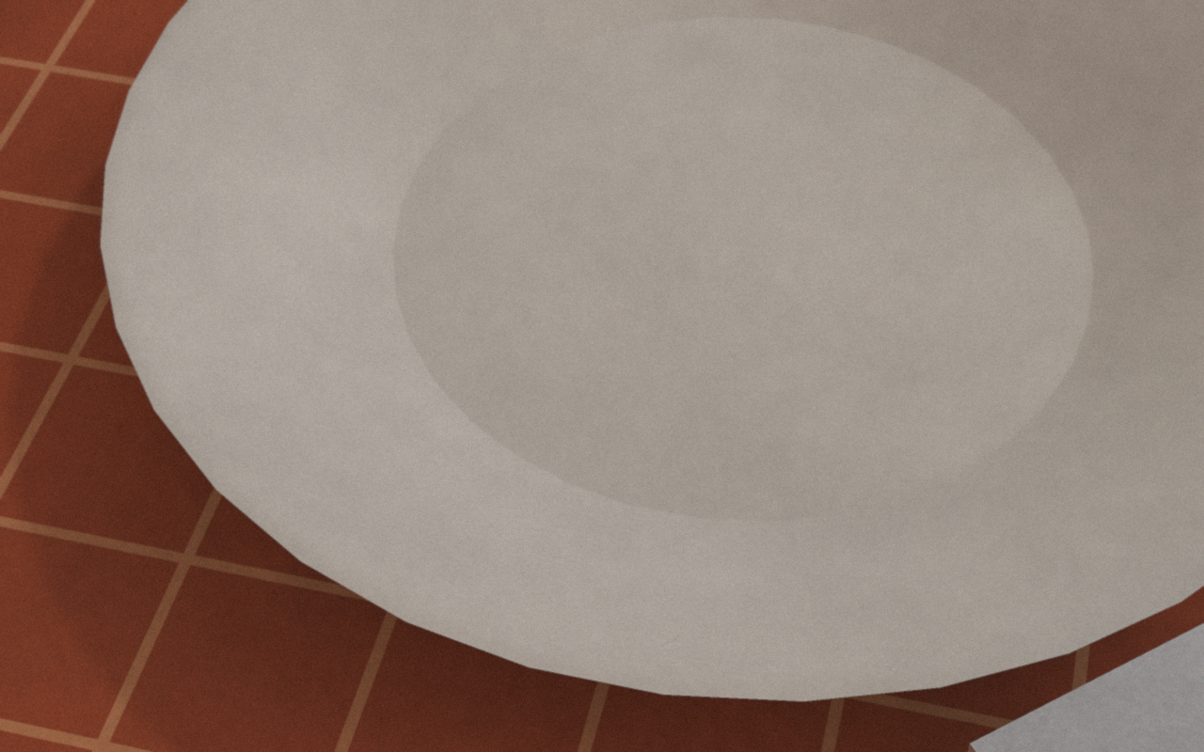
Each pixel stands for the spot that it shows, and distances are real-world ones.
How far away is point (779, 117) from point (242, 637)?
13.2cm

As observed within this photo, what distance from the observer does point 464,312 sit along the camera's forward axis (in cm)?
32.8

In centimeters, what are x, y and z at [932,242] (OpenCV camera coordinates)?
(5.4, -2.2, 33.7)

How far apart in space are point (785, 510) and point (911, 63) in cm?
10.3

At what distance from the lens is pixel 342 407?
1.005ft

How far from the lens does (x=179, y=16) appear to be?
0.34 metres

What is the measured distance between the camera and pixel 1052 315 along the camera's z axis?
1.071 ft

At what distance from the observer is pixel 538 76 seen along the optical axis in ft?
1.20

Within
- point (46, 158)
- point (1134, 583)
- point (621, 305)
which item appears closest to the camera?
point (1134, 583)

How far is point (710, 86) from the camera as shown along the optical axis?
14.27 inches

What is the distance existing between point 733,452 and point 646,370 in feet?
0.07

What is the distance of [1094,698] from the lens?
231 millimetres

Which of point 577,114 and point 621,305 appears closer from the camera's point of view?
point 621,305

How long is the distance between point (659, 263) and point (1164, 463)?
8.7 cm

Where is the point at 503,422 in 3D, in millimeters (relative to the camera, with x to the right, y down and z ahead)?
(-15, 7, 313)

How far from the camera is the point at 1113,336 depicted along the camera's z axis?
32.1 cm

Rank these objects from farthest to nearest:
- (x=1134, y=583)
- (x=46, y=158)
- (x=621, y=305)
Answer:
(x=46, y=158) → (x=621, y=305) → (x=1134, y=583)

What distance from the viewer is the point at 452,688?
0.942 ft

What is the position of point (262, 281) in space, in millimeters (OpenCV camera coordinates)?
(-53, -15, 320)

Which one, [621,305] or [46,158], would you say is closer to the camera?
[621,305]

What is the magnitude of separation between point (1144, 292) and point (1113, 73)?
4.8cm

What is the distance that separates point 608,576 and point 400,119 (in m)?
0.11
